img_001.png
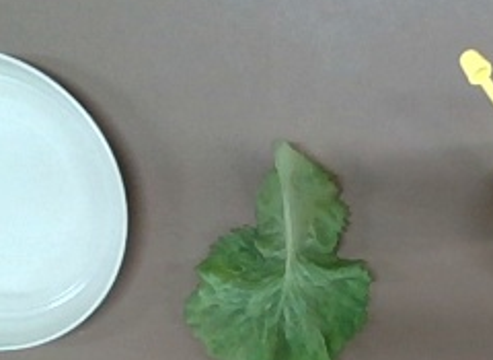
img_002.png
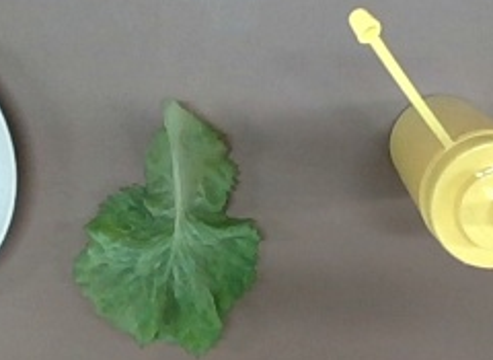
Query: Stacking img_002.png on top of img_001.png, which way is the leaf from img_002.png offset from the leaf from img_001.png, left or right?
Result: left
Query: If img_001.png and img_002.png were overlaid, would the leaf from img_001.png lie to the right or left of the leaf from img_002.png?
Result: right
